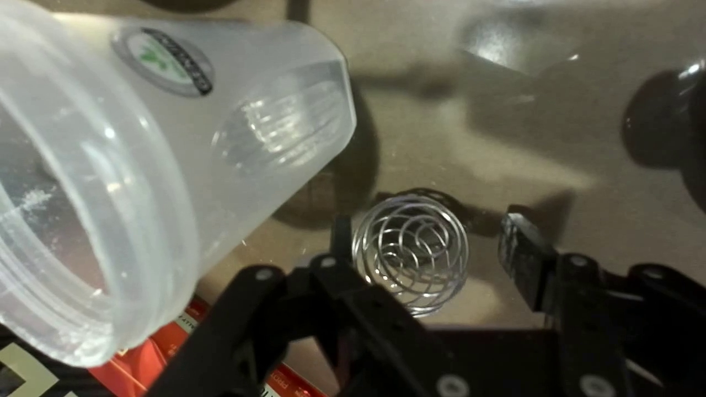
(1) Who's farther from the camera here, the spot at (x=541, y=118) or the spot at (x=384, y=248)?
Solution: The spot at (x=384, y=248)
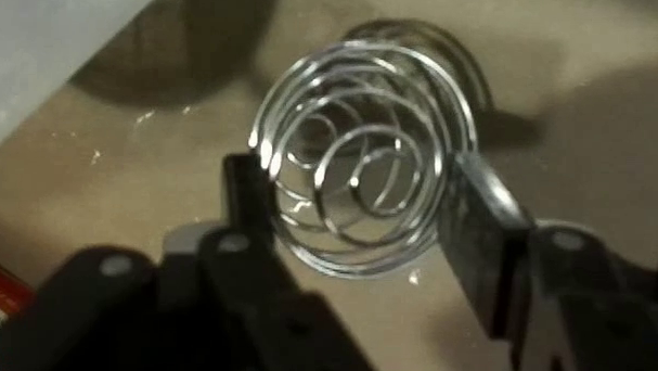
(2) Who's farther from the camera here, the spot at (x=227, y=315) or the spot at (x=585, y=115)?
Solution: The spot at (x=585, y=115)
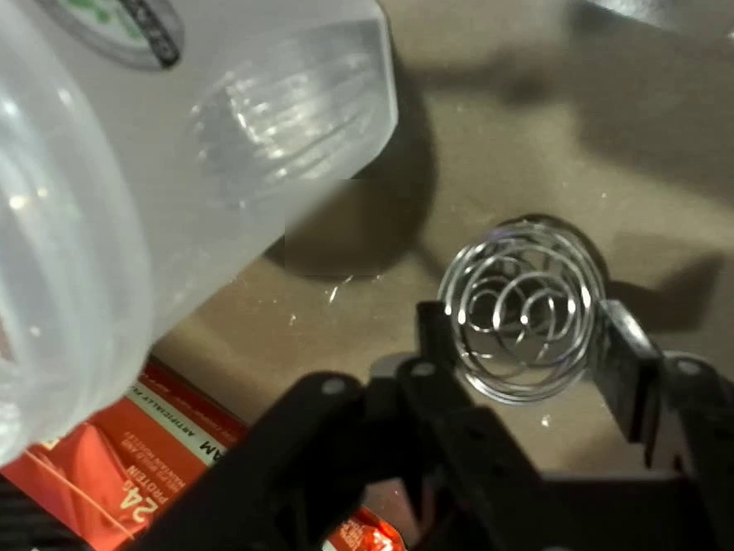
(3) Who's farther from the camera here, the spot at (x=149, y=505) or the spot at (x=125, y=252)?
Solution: The spot at (x=149, y=505)
